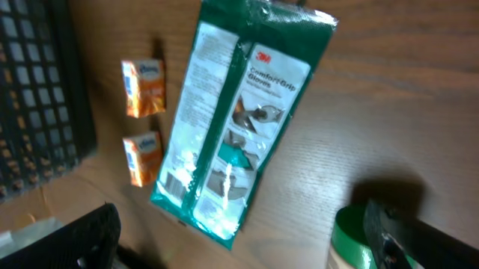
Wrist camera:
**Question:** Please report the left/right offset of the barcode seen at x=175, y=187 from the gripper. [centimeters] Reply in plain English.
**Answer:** Just about 8.6 cm left.

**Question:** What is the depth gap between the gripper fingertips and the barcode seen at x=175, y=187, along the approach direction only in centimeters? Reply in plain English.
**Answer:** Around 19.9 cm to go.

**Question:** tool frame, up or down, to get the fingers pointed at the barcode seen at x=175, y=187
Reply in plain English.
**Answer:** Go down.

